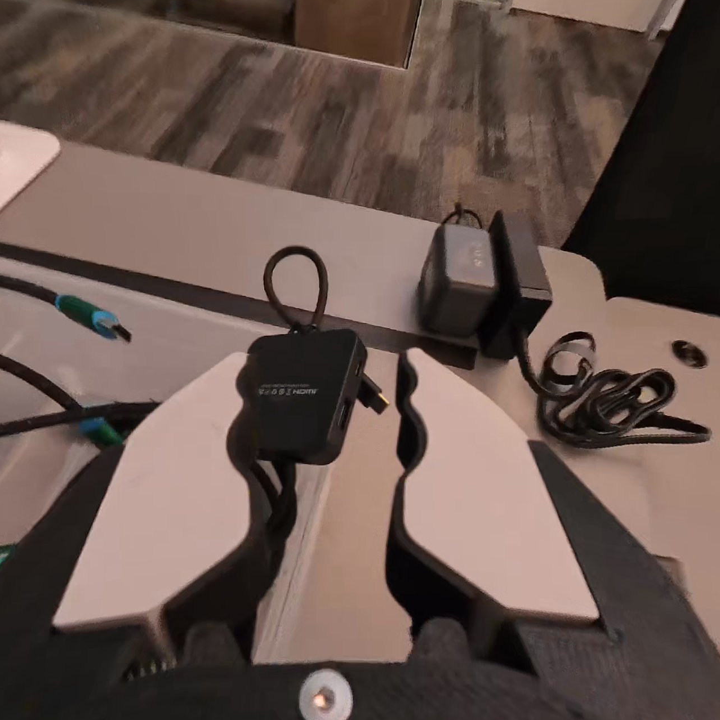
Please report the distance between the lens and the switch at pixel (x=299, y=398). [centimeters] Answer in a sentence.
The range from the camera to the switch at pixel (x=299, y=398) is 18.0 cm.

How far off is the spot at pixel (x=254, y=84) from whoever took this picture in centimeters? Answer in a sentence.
From the viewpoint of this photo, the spot at pixel (x=254, y=84) is 212.9 cm away.

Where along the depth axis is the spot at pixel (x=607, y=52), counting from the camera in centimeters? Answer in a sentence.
The depth of the spot at pixel (x=607, y=52) is 298.2 cm.

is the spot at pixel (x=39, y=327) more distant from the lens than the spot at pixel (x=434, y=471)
yes

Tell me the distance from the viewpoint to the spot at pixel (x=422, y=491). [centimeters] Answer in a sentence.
The camera is separated from the spot at pixel (x=422, y=491) by 8.1 cm.

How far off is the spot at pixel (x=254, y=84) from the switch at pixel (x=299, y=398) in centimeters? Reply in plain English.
Straight-line distance, the switch at pixel (x=299, y=398) to the spot at pixel (x=254, y=84): 237.0 cm.

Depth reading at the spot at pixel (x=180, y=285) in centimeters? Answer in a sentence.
The distance between the lens and the spot at pixel (x=180, y=285) is 37.4 cm.

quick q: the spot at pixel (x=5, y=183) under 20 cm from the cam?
no

